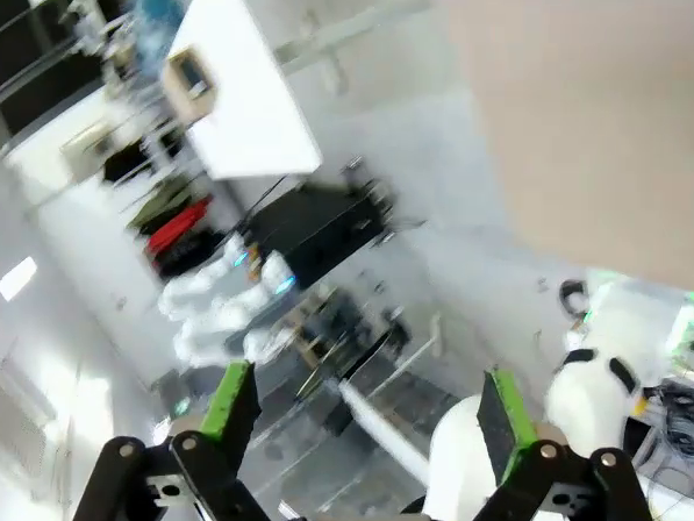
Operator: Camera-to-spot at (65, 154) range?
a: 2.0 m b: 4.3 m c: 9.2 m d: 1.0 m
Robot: b
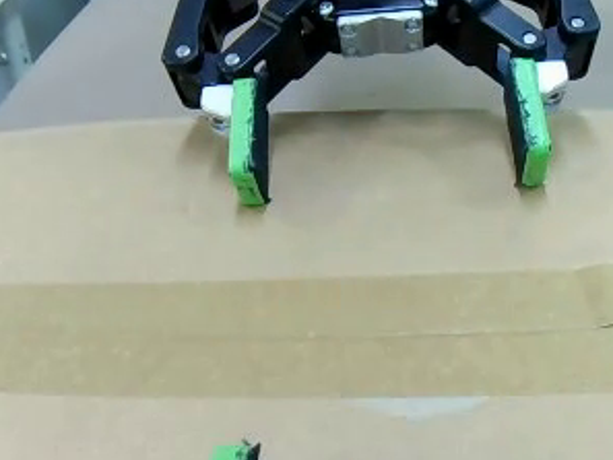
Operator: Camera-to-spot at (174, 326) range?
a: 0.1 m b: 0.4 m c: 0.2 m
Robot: c
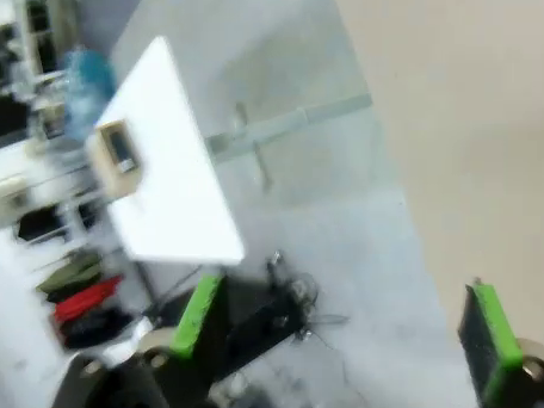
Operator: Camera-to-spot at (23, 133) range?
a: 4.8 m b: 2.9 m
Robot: a
